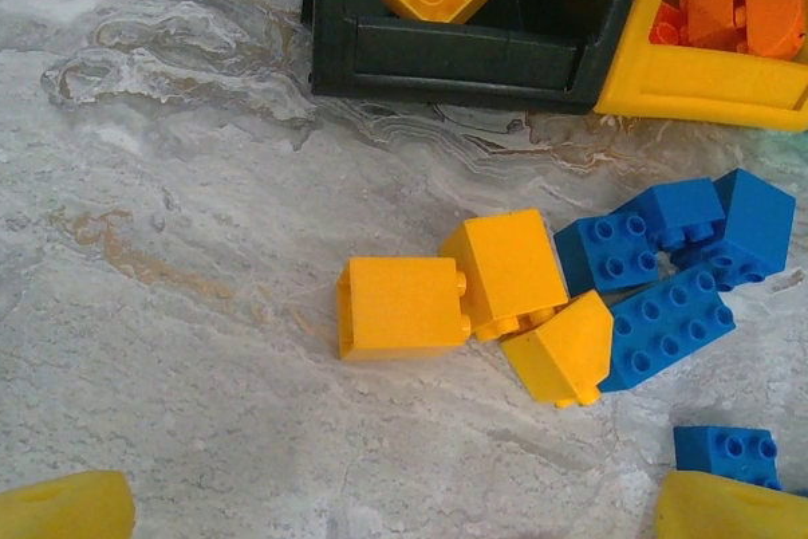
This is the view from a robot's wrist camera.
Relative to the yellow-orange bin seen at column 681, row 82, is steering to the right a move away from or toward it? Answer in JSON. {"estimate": "toward"}
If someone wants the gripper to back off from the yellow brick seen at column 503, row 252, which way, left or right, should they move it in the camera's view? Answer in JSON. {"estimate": "left"}
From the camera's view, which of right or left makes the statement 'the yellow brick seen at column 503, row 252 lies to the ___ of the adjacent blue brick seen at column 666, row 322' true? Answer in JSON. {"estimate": "left"}
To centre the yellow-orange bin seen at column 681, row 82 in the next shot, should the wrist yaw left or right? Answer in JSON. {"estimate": "right"}
